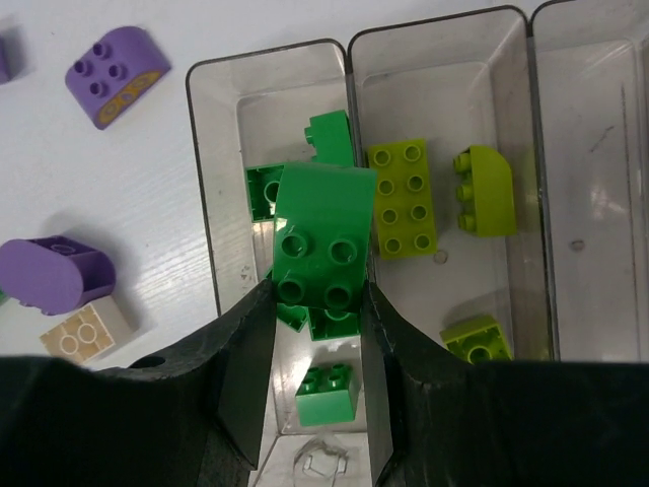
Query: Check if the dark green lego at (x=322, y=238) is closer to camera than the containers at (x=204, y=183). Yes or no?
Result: Yes.
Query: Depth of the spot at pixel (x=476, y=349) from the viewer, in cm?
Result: 22.3 cm from the camera.
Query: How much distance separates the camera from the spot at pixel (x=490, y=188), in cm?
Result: Roughly 20.1 cm.
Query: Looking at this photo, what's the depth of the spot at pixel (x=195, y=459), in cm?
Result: Close to 6.7 cm.
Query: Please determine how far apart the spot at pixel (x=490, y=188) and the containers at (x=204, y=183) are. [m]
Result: I'd say 0.143 m.
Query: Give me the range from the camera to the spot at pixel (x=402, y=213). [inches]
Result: Close to 8.6 in.
